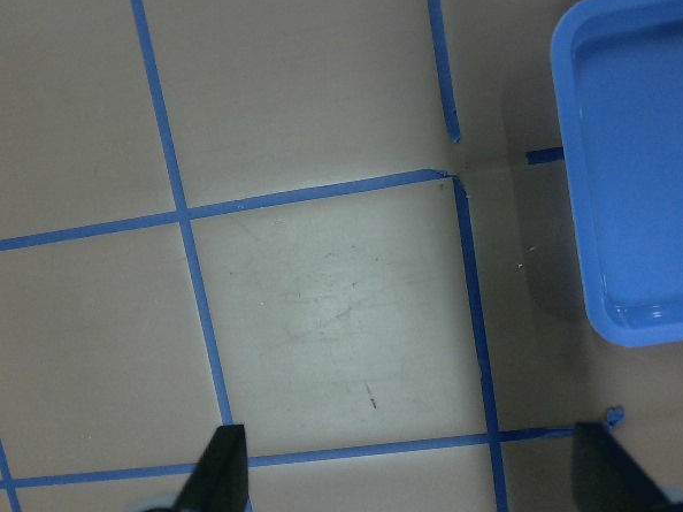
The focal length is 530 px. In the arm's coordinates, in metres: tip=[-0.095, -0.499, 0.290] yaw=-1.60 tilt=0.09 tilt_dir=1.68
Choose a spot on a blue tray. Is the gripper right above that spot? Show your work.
Blue tray: pixel (645, 54)
Spot straight below the gripper: (419, 261)
Offset right in the picture: about 0.176 m
Offset up in the picture: about 0.161 m
Picture right, in the arm's axes = (cos(yaw), sin(yaw)) = (cos(-1.60), sin(-1.60)) = (-0.029, -1.000)
Picture up, in the arm's axes = (-sin(yaw), cos(yaw)) = (1.000, -0.029)
Move = offset right * picture right + offset up * picture up = 0.176 * (-0.029, -1.000) + 0.161 * (1.000, -0.029) = (0.156, -0.181) m
Target = tip + move = (-0.095, -0.499) + (0.156, -0.181) = (0.061, -0.680) m
Distance to move = sqrt(0.156^2 + (-0.181)^2) = 0.239 m
Lined up (within 0.02 m)? 0.239 >= 0.02, so no
